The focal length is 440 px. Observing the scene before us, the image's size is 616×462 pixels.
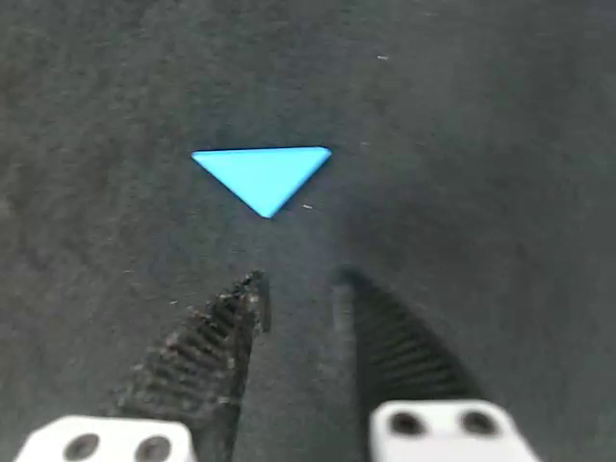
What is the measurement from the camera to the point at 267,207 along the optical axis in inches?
6.52

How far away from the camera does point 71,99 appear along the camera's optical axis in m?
0.155

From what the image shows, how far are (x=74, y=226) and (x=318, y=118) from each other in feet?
0.329

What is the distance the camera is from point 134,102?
15.8cm

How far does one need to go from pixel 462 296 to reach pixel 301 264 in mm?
76

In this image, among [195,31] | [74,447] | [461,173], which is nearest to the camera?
[74,447]

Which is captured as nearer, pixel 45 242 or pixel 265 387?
pixel 45 242

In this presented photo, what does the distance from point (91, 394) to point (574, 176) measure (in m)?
0.228

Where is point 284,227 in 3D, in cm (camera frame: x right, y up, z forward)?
(-0.7, -0.1, 17.5)

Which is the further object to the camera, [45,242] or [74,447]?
[45,242]

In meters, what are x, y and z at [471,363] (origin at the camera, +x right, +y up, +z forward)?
(0.078, -0.064, 0.204)

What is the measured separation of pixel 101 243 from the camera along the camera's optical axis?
16.5 cm

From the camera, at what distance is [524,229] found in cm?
19.7

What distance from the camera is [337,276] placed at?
0.600ft

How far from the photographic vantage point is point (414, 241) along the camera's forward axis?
18.7cm

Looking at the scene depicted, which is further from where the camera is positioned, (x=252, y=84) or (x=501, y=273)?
(x=501, y=273)

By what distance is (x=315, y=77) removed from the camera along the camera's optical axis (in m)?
0.170

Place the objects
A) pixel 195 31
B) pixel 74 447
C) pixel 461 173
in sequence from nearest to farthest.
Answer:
pixel 74 447 < pixel 195 31 < pixel 461 173

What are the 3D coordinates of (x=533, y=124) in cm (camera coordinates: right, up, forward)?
(10.0, 4.4, 19.0)

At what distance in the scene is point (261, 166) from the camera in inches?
6.39

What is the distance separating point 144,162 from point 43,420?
0.112 m

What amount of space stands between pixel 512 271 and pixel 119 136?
0.175 metres

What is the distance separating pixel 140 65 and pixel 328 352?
136 millimetres
